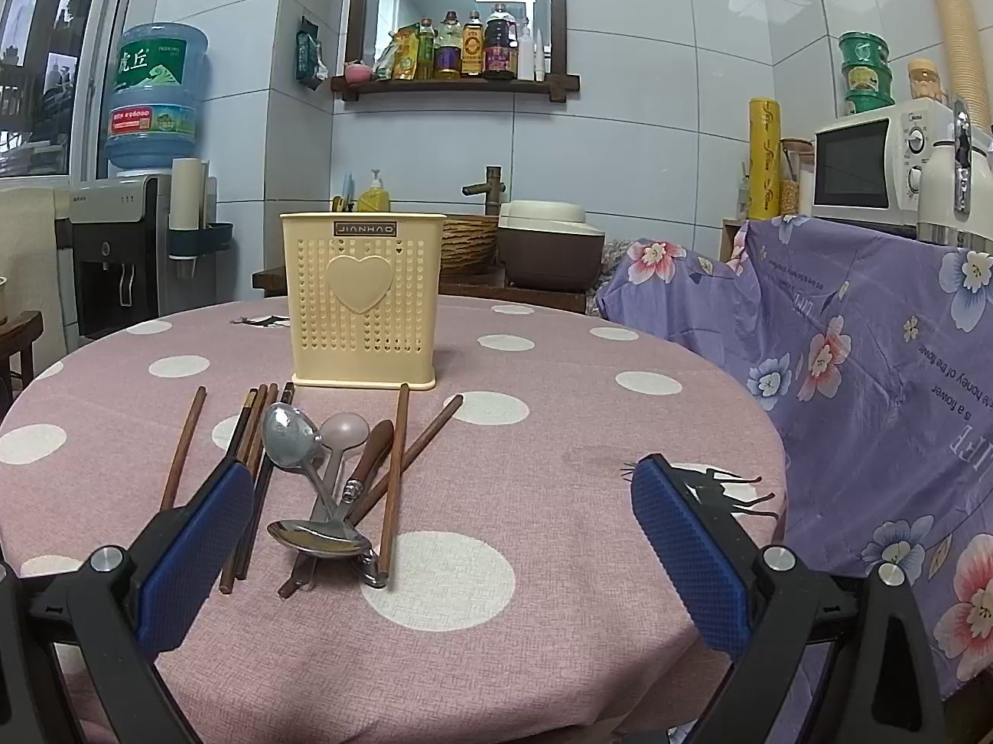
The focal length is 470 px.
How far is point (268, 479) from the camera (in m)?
0.265
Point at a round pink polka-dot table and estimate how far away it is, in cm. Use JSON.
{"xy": [593, 444], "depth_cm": 32.4}
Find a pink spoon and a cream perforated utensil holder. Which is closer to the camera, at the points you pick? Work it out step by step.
Pink spoon: at (344, 431), depth ≈ 31.2 cm
Cream perforated utensil holder: at (363, 310), depth ≈ 40.2 cm
Depths: 31.2 < 40.2
Answer: pink spoon
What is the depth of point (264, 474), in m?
0.265
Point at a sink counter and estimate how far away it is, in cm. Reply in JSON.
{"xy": [494, 279], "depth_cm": 108.6}
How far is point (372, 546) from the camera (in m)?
0.213
